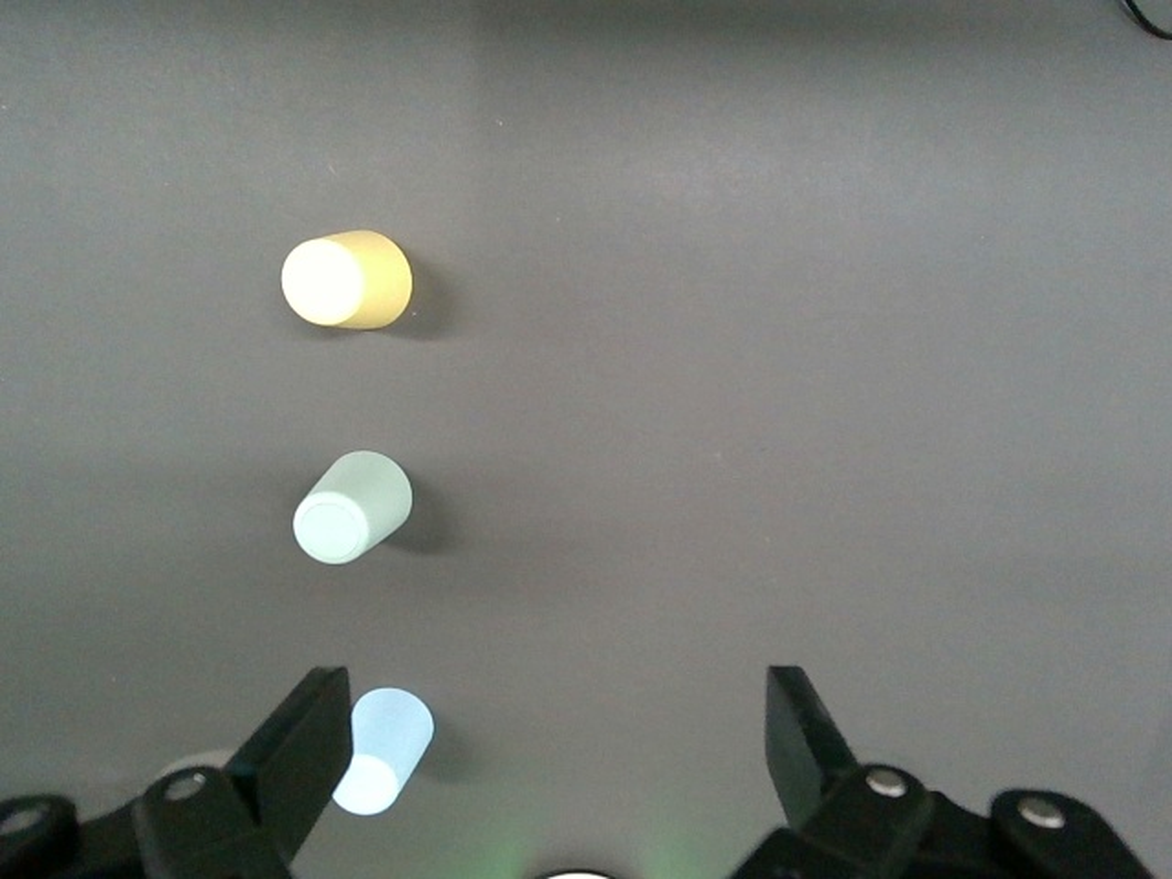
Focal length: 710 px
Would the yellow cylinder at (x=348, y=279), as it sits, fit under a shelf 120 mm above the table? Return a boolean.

True

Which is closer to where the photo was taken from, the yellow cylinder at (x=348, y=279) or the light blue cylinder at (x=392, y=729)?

The yellow cylinder.

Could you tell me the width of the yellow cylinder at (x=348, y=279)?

67 mm.

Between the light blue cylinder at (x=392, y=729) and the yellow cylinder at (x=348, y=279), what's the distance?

373 mm.

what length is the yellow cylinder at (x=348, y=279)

96 mm.

